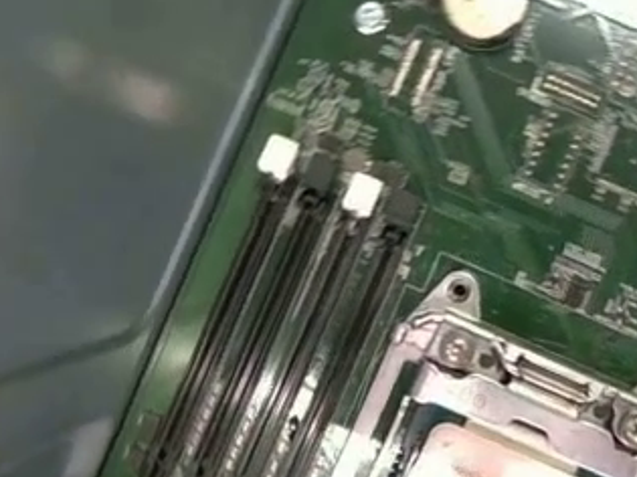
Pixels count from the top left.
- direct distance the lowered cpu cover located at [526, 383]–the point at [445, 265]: 34 millimeters
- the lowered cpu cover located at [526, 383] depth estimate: 185 millimeters
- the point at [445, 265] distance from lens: 193 millimeters
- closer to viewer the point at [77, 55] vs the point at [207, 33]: the point at [77, 55]
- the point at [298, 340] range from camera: 198 millimeters
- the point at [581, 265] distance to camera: 188 millimeters
